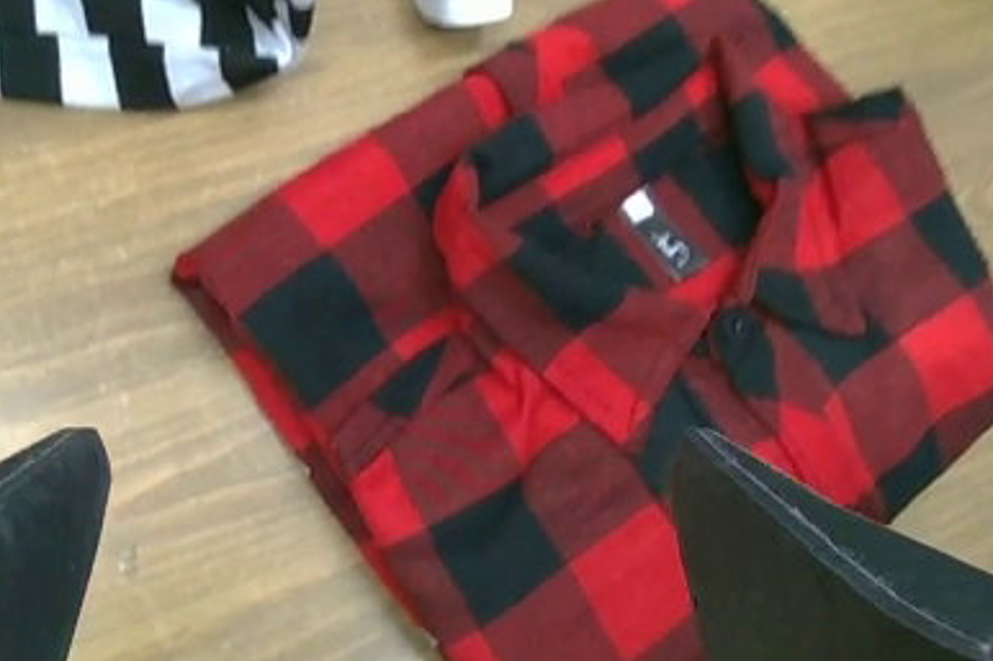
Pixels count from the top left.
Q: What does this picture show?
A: It shows a folded plaid shirt with a collar on a wood-grain surface, with a black and white patterned cloth and part of a white object at the top and two dark gripper fingers at the bottom.
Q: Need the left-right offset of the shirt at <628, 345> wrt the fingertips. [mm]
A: 76 mm right
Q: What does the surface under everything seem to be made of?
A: Wood, or a wood-look laminate
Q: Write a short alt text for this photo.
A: A folded red and black checked shirt lies on a wooden surface between two dark gripper fingers.
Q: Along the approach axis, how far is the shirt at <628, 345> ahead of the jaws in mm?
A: 139 mm
